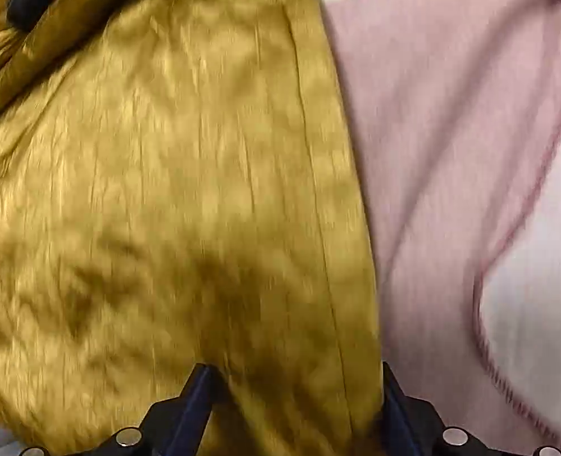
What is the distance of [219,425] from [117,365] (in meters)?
0.060

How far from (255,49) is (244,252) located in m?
0.092

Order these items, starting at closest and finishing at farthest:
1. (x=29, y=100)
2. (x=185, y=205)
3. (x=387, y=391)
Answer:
(x=387, y=391), (x=185, y=205), (x=29, y=100)

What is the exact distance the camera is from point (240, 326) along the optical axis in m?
0.117

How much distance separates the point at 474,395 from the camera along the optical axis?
0.103 meters

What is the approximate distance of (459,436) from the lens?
6.4cm

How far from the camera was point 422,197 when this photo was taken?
120 mm

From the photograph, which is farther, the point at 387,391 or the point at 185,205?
the point at 185,205

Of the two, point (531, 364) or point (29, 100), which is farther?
point (29, 100)

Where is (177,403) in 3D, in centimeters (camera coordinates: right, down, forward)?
(-3.0, 4.9, 8.6)

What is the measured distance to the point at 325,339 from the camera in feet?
0.342

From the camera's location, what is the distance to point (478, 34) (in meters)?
0.116

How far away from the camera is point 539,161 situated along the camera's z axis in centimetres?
10.5

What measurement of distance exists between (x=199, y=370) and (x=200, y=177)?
0.234 feet

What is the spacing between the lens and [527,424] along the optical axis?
9.2cm

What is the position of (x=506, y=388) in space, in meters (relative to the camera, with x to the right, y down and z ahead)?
(0.086, 0.057, 0.099)

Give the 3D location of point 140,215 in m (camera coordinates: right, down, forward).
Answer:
(-0.059, -0.007, 0.139)

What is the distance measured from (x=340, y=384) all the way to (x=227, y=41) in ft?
0.501

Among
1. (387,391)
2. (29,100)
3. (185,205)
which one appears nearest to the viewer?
(387,391)

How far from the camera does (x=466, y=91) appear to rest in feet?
0.383

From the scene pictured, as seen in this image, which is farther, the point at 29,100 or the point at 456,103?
the point at 29,100

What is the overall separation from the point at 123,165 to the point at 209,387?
4.14 inches

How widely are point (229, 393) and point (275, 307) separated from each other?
38 millimetres
